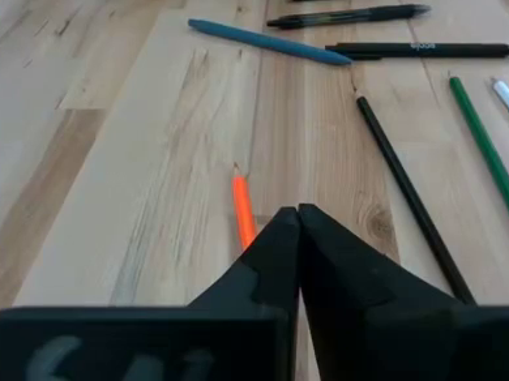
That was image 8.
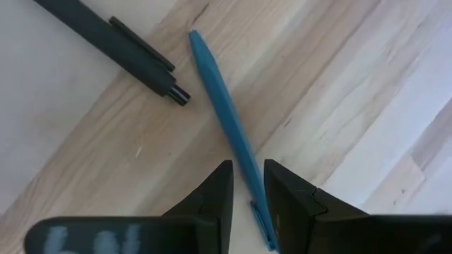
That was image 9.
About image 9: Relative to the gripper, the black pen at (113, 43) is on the left.
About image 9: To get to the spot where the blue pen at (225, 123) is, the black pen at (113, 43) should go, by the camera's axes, 42 mm right, 30 mm down and 26 mm forward.
